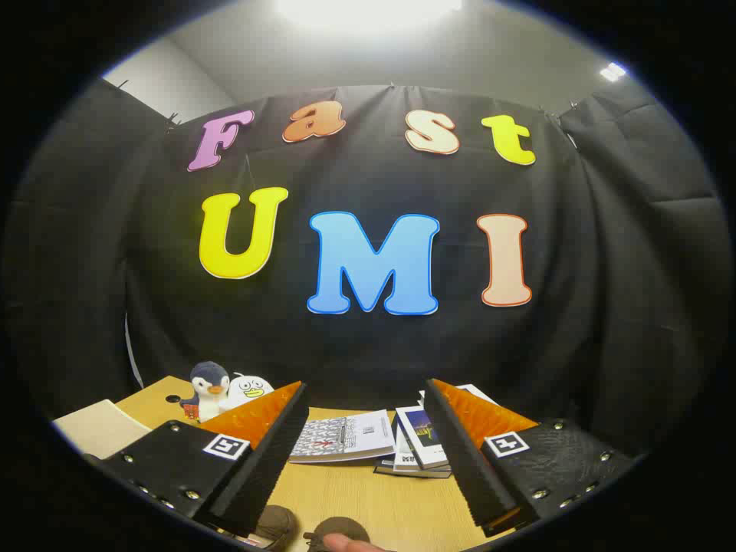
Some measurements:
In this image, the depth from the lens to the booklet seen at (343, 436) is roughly 16.6 inches.
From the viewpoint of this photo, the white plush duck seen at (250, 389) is 19.3 inches away.
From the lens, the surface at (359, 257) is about 26.6 inches away.
